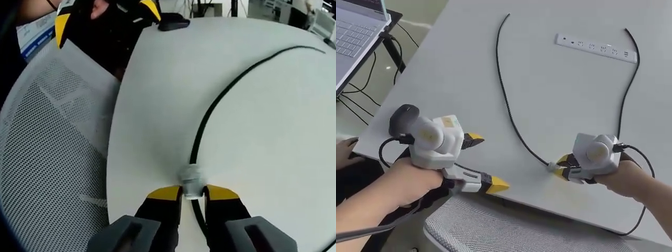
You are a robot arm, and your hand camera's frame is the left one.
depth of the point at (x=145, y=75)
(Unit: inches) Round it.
9

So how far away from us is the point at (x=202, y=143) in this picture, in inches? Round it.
6

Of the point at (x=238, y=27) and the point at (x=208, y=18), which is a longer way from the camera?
point at (x=208, y=18)

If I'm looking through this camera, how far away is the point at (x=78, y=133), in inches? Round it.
7

